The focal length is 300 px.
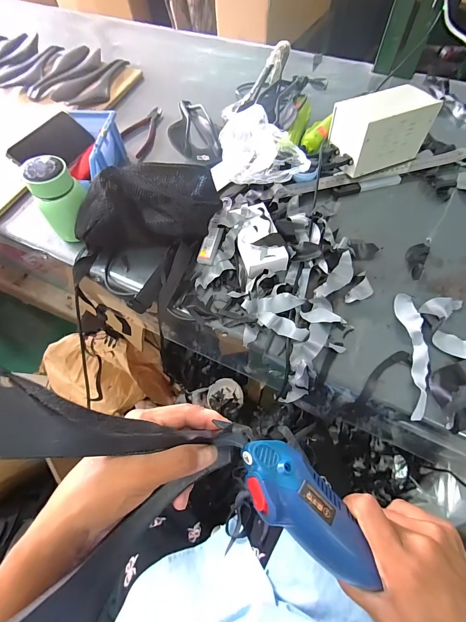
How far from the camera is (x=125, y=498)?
19.6 centimetres

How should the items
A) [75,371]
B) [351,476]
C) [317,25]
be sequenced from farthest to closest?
1. [317,25]
2. [75,371]
3. [351,476]

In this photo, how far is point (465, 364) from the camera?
0.39 metres

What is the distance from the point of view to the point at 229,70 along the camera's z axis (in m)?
0.77

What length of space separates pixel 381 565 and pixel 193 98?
91.2cm

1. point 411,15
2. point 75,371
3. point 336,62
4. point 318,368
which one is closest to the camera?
point 318,368

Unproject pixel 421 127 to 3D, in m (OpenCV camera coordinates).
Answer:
(0.334, -0.324, 0.525)

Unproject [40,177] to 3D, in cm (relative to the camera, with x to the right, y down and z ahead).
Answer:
(-28.0, -19.4, 43.2)

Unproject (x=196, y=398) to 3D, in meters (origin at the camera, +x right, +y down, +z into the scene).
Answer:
(-0.122, 0.296, 1.005)

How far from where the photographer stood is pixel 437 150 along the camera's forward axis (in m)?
0.60

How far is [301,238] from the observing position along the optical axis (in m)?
0.49

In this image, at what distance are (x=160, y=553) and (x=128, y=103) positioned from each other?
949mm

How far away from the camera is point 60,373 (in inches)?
42.39

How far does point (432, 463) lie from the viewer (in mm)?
880

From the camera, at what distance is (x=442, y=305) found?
430mm

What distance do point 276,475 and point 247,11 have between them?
2131 millimetres

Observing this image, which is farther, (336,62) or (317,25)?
(317,25)

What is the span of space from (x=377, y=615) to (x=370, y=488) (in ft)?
2.70

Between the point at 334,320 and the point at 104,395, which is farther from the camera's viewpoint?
the point at 104,395

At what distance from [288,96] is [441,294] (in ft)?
1.68

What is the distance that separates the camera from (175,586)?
42.4 centimetres

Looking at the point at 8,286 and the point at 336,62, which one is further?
the point at 8,286

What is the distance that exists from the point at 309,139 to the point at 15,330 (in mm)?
1589
